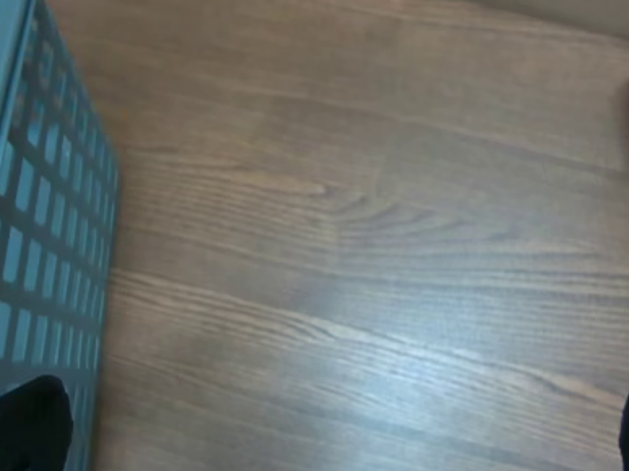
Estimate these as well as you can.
Question: Give me the range from the camera to point x=465, y=431. Use cm. Reply in plain English.
Answer: Close to 44 cm.

Question: need distance point x=481, y=168 to point x=465, y=431
Use cm. Reply in plain English.
Answer: Straight line: 24 cm.

Question: Estimate how far from the lens point x=550, y=397 is. Use cm. Reply in plain English.
Answer: Maybe 45 cm.

Question: As seen in the photo, which lies farther from the camera: point x=260, y=54 or point x=182, y=359? Reply in plain English.
Answer: point x=260, y=54

Question: What depth does the camera see point x=481, y=168 at, in cm? Reply in plain English.
Answer: 51 cm, roughly.

Question: Could you work out the distance between point x=550, y=397 and point x=369, y=216, in cm? Reply in plain English.
Answer: Estimated: 22 cm.

